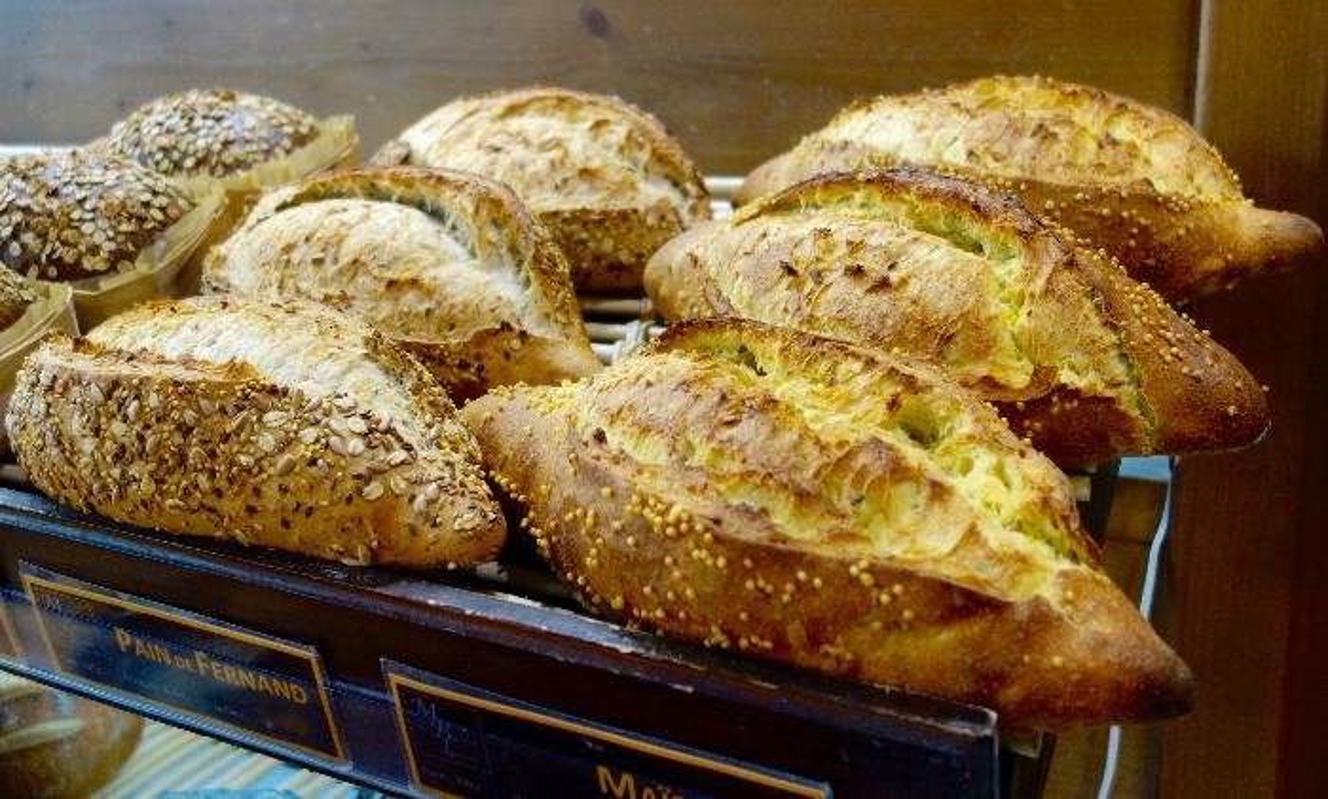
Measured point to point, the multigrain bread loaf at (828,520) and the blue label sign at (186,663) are 25 centimeters apart.
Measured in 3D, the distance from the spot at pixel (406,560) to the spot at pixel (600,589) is 7 centimeters.
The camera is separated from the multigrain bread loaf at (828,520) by 54 centimeters.
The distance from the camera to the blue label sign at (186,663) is 63 centimeters.
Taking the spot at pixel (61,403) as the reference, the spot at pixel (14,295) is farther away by 11 centimeters.
